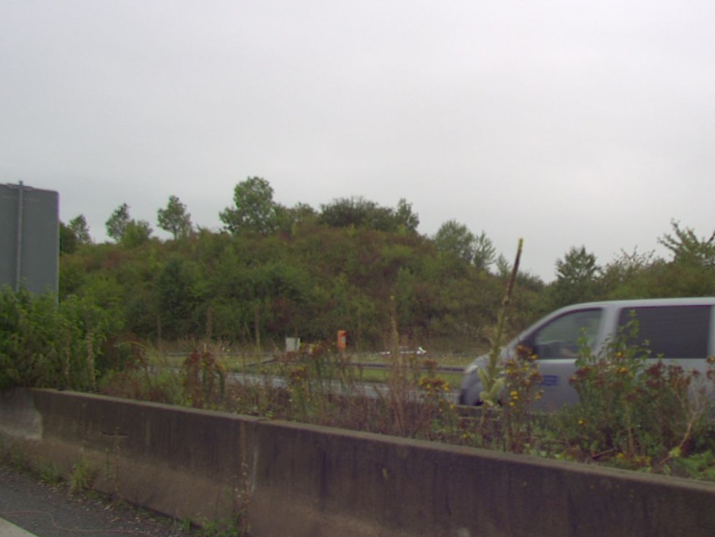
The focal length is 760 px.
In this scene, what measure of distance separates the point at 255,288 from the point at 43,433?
65746 millimetres

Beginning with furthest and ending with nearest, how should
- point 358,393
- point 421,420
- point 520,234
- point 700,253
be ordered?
point 700,253
point 421,420
point 358,393
point 520,234

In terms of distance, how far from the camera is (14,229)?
12407 millimetres

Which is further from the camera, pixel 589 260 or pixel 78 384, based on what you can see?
pixel 589 260

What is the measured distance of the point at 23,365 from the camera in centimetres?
876

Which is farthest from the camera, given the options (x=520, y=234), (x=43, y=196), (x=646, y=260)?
(x=646, y=260)

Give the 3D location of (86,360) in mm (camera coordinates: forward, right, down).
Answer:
(9093, -3069, 1033)

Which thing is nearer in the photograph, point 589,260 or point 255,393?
point 255,393

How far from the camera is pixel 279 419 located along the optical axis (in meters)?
6.81

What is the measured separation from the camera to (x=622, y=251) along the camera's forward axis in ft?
160

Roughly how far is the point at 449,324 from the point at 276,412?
229ft

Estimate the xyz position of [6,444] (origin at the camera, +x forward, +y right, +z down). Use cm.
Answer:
(863, -376, 186)

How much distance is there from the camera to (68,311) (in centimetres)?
949

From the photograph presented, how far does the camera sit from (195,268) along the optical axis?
78711 mm

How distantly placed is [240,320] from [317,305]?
7380 mm

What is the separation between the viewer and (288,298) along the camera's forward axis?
73918 mm

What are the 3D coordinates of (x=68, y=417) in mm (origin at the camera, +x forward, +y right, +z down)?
(7617, -2751, 1398)

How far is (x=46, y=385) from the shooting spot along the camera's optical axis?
8582 millimetres

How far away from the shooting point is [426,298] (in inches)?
3015

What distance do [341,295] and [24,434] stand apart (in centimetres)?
6828

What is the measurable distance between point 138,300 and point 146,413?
70709 mm

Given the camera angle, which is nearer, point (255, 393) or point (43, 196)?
point (255, 393)

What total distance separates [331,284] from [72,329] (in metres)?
69.0
